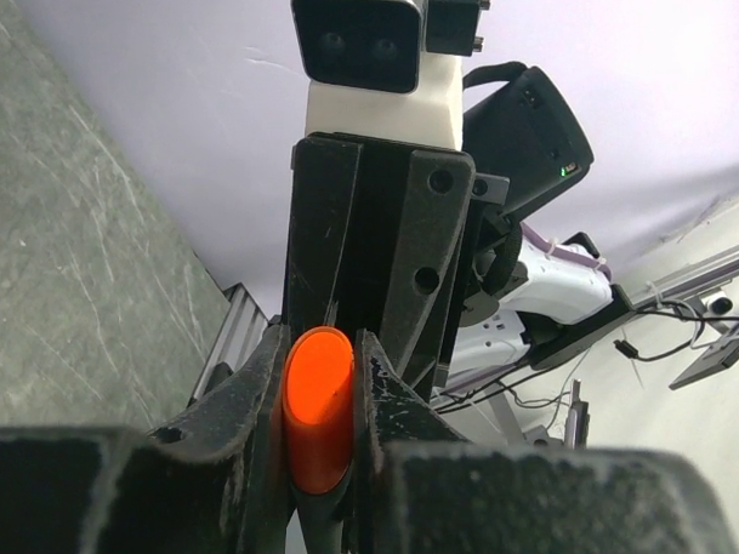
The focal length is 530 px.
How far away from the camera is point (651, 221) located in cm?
85.0

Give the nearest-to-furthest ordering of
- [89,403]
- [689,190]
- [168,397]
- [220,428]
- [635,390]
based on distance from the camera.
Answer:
[220,428] → [89,403] → [168,397] → [689,190] → [635,390]

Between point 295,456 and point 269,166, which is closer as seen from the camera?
point 295,456

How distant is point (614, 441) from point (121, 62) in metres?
1.101

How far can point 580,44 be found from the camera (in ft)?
2.278

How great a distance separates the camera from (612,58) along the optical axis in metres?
0.712

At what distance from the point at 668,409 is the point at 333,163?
112.0 centimetres

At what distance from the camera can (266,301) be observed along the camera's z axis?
2.647 feet

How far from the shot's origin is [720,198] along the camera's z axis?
2.824ft

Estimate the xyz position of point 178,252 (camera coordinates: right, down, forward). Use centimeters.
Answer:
(-24.1, -3.1, 65.3)

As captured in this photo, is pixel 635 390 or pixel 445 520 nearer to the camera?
pixel 445 520

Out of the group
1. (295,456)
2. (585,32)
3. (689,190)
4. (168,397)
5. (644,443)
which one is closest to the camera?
(295,456)

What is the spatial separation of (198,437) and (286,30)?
2.182 ft

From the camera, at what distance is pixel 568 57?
27.53 inches

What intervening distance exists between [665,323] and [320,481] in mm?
844

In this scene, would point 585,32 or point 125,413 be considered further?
point 585,32

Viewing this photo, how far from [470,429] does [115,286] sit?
2.029 ft

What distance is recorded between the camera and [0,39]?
20.08 inches

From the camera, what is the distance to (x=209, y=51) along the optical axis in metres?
0.651

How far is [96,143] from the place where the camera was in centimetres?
58.9

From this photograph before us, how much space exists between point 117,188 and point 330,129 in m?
0.483

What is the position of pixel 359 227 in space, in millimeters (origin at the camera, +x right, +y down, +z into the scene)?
(-4, -17, 185)

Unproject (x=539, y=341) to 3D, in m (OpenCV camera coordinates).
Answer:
(0.165, 0.063, 0.517)
